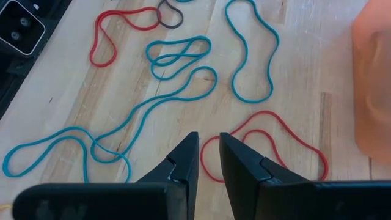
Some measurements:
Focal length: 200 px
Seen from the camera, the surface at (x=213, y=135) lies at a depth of 192 mm.
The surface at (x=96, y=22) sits 245 mm from the camera.
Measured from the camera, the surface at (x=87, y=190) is 34 mm away.
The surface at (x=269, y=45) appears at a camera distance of 226 mm.
